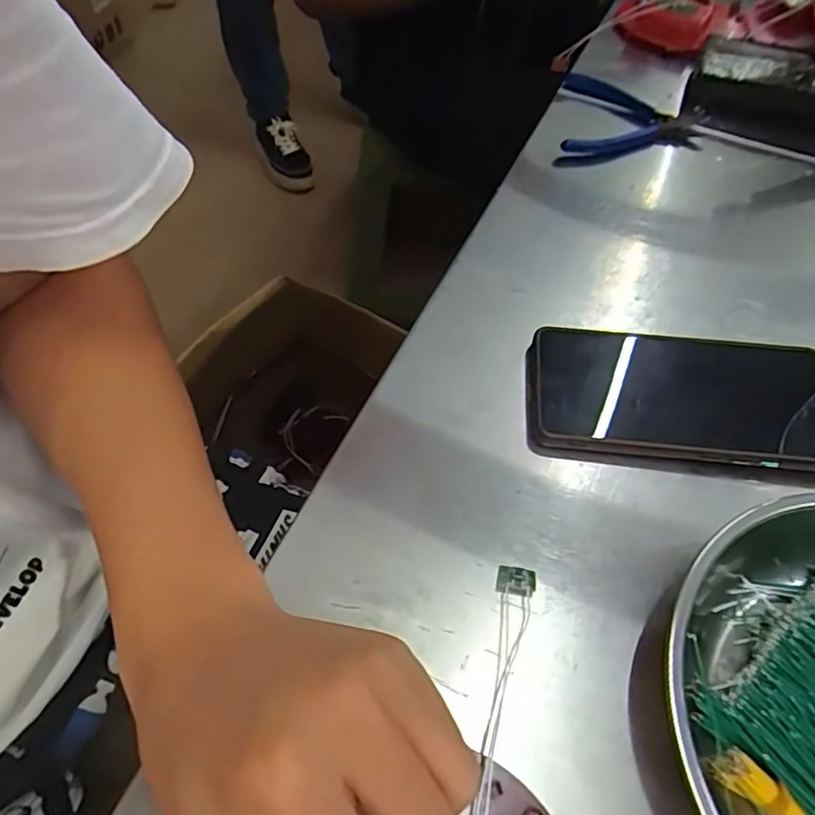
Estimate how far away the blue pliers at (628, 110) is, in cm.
47.7
